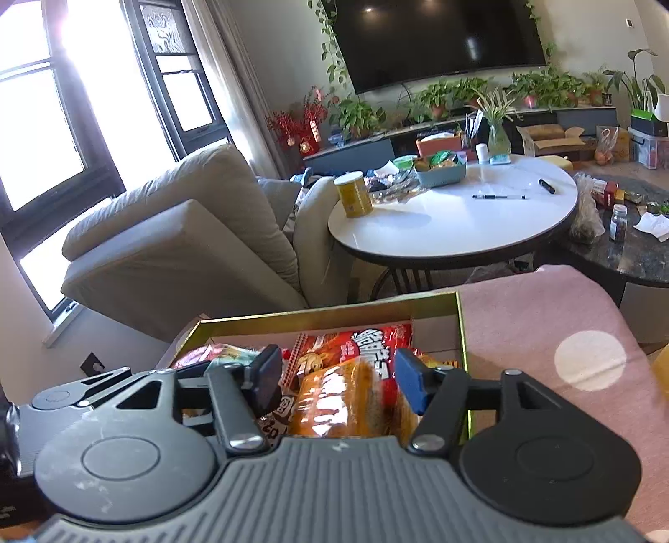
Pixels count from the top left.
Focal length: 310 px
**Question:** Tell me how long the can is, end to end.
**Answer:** The actual length of the can is close to 12.7 centimeters.

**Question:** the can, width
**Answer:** Side to side, the width of the can is about 7.8 centimeters.

